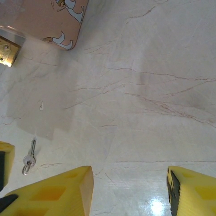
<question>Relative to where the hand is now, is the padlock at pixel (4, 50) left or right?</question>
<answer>Left</answer>
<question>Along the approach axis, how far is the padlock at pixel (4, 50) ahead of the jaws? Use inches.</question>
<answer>5.8 inches</answer>
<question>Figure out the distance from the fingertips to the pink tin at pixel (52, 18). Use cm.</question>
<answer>14.6 centimetres</answer>
